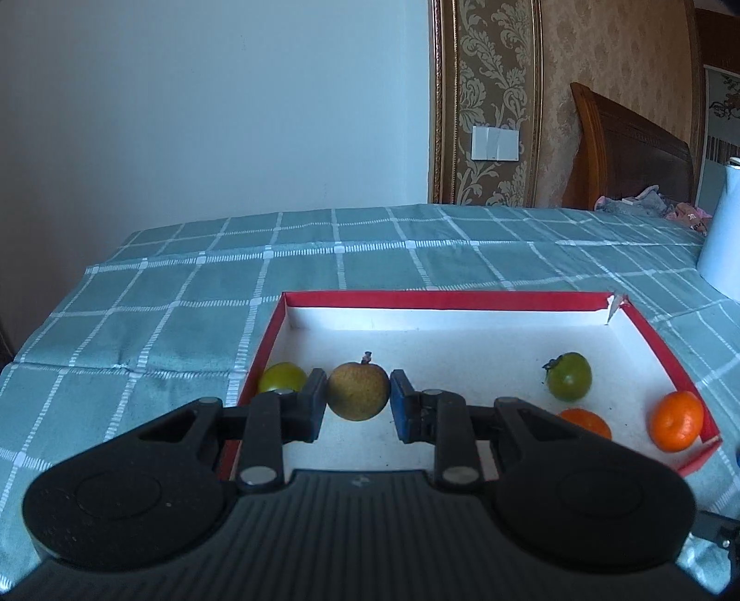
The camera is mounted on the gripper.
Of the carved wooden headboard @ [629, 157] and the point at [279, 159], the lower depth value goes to the point at [279, 159].
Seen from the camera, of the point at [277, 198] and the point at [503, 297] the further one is the point at [277, 198].
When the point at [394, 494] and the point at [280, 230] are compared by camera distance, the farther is the point at [280, 230].
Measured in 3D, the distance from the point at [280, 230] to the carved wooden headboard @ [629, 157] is 141.2 cm.
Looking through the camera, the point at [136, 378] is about 23.0 cm away.
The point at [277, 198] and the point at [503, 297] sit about 61.3 cm from each other.
